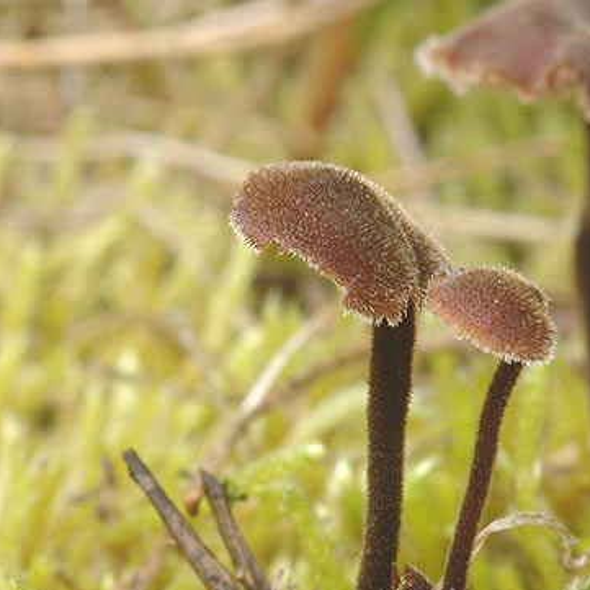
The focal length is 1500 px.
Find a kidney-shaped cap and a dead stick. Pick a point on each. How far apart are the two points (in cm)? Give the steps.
Kidney-shaped cap: pixel (340, 234), depth ≈ 12.0 cm
Dead stick: pixel (198, 553), depth ≈ 14.8 cm
Difference in the image plane ≈ 3.1 cm
Depth difference = 14.8 - 12.0 = 2.8 cm
Total distance = sqrt(difference in the image plane^2 + depth difference^2) = sqrt(3.1^2 + 2.8^2) = 4.2 cm
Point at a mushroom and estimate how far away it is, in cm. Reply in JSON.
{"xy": [383, 299], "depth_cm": 11.9}
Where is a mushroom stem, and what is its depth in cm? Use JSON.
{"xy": [381, 510], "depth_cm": 13.4}
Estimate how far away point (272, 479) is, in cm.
17.3
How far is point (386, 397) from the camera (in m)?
0.13
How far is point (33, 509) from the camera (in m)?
0.19
